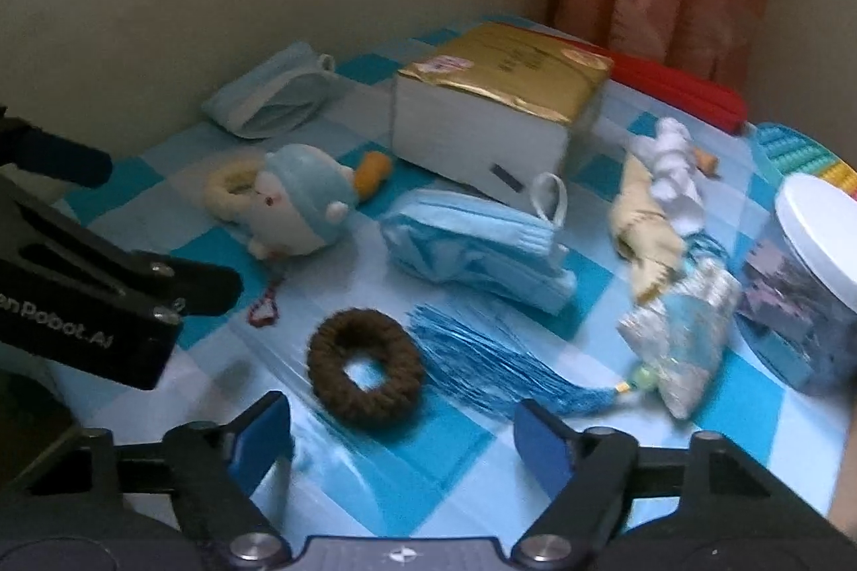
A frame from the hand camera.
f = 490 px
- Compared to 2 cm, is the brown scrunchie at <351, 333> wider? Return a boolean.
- True
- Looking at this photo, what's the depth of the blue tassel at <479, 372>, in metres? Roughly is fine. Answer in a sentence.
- The blue tassel at <479, 372> lies at roughly 0.18 m from the camera.
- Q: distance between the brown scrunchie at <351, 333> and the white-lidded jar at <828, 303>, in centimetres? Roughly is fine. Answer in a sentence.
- In the real scene, the brown scrunchie at <351, 333> and the white-lidded jar at <828, 303> are separated by 21 cm, point to point.
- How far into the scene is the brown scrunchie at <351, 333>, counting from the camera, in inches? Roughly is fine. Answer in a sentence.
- The brown scrunchie at <351, 333> appears at a camera distance of 7 in.
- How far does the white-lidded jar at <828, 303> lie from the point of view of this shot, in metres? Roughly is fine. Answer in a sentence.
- The camera sees the white-lidded jar at <828, 303> at a depth of 0.16 m.
